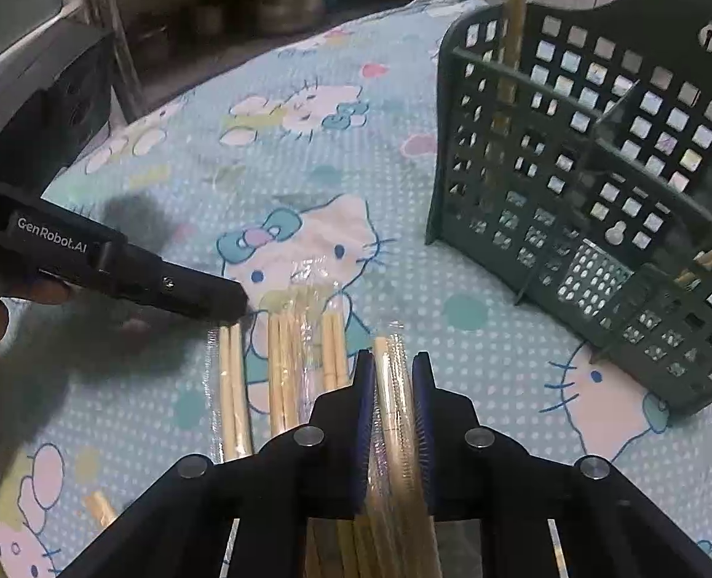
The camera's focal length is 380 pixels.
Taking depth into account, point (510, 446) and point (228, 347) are 5.2 in apart.
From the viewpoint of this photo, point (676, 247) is 3.6 in away.
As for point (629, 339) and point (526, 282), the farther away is point (526, 282).
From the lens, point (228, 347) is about 6.6 in away.
